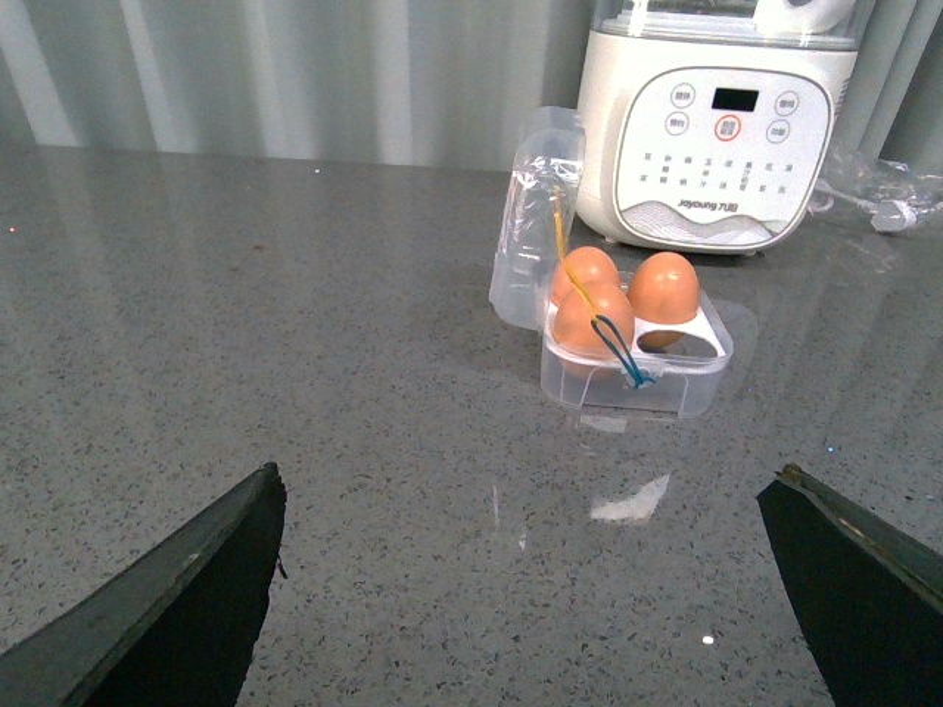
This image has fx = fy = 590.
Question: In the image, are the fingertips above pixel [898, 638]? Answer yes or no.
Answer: Yes

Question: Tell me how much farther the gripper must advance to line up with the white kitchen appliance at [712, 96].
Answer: About 38.5cm

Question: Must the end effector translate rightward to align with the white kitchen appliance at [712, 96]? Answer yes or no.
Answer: Yes

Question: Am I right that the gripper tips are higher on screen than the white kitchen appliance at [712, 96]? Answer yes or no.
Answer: No

